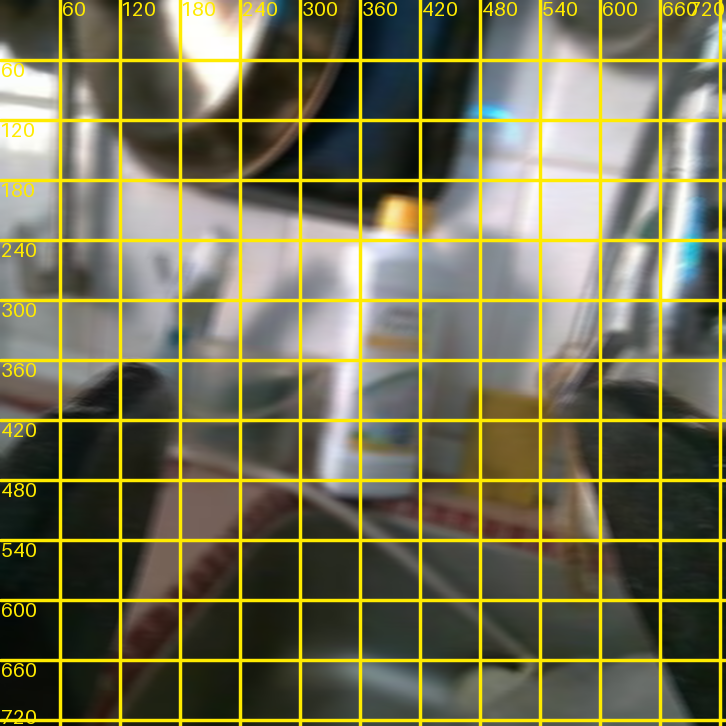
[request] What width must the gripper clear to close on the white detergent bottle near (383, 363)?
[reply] 7.4 centimetres
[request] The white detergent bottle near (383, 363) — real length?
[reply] 22.1 centimetres
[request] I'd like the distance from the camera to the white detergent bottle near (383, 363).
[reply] 44.6 centimetres
